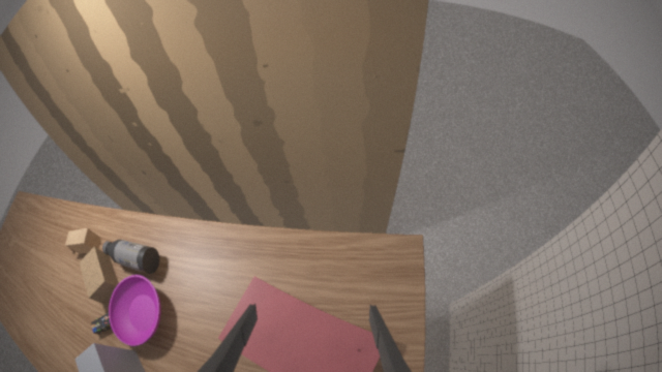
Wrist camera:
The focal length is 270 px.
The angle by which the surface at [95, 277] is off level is 0 degrees.
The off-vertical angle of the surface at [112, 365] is 0 degrees.
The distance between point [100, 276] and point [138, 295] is 88 mm.
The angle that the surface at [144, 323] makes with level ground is 1 degree.
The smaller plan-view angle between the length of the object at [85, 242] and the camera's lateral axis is 9 degrees.
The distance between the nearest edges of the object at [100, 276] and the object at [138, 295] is 20 mm.
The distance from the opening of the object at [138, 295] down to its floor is 29 mm.
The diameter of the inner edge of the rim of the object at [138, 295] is 125 mm.
